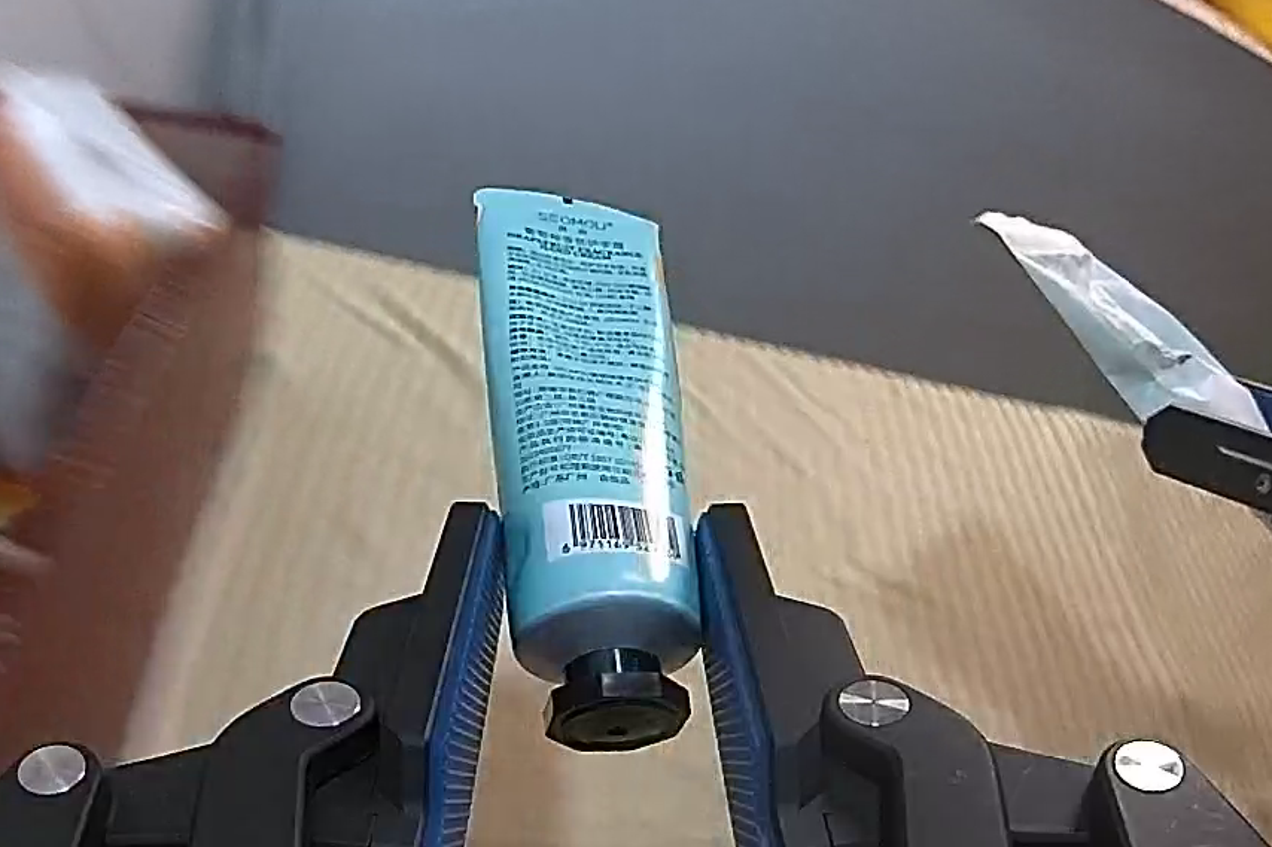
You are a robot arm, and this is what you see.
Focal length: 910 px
1. Were the photo printed and hung upside down on a wall, which of the black cap at <618, 697> or the light blue tube would be seen nearer the floor?
the light blue tube
2. Suppose a robot must pull the tan ribbed cloth at <916, 570>, not push it, so it lines up with the image centre. Which side of the tan ribbed cloth at <916, 570> should the gripper hold, right or left?
left
3. Which of the light blue tube or the black cap at <618, 697> survives longer if the picture is cropped upward from its bottom?
the light blue tube
4. To move the white packet at <1110, 317> onto the spot of the black cap at <618, 697> by the shortest path, which way does it go in the image, left or right?
left
5. Which side, left or right, should the arm veer to deliberately nudge the tan ribbed cloth at <916, 570>?
right
6. When swapping the light blue tube and the white packet at <1110, 317>, which object travels toward the right of the frame: the white packet at <1110, 317> or the light blue tube?
the light blue tube
